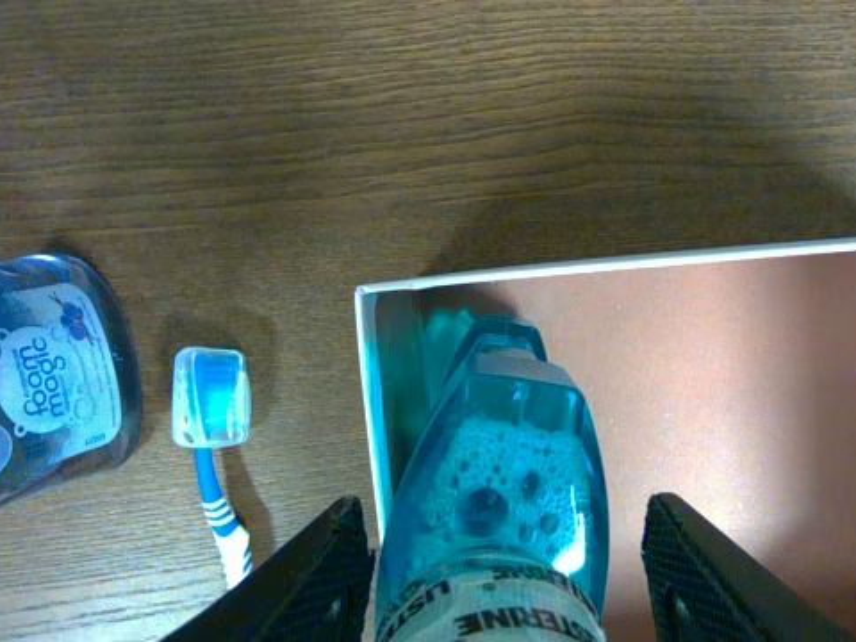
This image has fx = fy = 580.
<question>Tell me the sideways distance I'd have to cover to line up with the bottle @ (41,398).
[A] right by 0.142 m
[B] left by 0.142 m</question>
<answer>[B] left by 0.142 m</answer>
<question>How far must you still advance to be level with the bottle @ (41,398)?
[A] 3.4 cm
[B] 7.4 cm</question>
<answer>[B] 7.4 cm</answer>
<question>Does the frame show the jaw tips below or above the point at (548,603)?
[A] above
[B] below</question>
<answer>[A] above</answer>
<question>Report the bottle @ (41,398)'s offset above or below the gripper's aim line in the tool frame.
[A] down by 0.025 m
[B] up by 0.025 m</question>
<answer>[A] down by 0.025 m</answer>
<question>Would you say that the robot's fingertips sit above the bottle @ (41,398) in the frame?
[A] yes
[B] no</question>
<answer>[B] no</answer>
